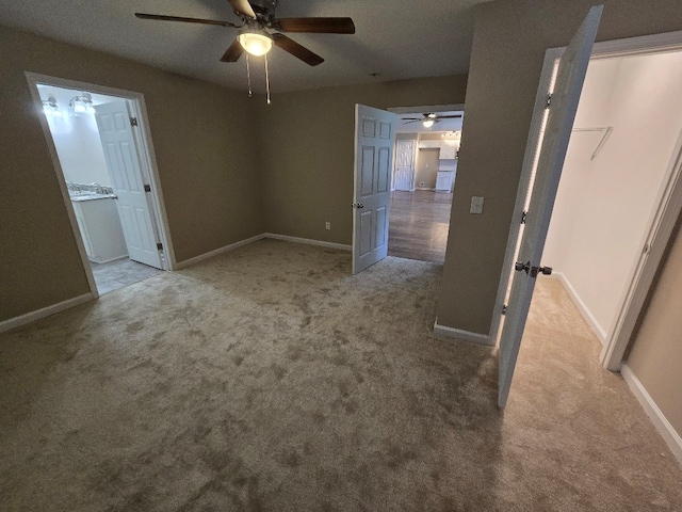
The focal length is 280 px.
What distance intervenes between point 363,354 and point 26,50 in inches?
146

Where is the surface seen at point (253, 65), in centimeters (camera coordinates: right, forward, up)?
(-97, 312, 210)

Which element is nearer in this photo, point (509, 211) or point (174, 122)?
point (509, 211)

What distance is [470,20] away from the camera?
2.05 meters

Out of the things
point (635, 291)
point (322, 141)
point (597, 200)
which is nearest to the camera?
point (635, 291)

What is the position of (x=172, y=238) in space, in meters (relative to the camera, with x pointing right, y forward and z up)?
(-2.22, 3.71, 0.23)

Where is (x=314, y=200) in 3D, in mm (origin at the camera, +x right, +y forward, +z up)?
(-431, 4660, 923)

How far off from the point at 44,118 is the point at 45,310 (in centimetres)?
174

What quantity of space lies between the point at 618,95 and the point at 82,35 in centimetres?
481

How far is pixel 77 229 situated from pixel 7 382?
4.89 ft

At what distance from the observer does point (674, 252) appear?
65.7 inches

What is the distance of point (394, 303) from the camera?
9.66 feet

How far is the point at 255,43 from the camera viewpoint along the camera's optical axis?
180 centimetres

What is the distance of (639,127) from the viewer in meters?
2.27

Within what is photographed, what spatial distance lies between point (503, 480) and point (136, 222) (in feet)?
14.9

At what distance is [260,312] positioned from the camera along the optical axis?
277 centimetres

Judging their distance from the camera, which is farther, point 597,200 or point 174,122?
point 174,122

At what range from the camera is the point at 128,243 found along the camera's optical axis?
407cm

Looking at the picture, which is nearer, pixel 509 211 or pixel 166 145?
pixel 509 211

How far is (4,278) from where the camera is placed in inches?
95.2

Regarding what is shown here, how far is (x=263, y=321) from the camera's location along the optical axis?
2.61 meters

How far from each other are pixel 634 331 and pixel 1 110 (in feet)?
16.4

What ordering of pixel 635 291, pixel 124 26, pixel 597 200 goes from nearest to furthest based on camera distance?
pixel 635 291, pixel 124 26, pixel 597 200
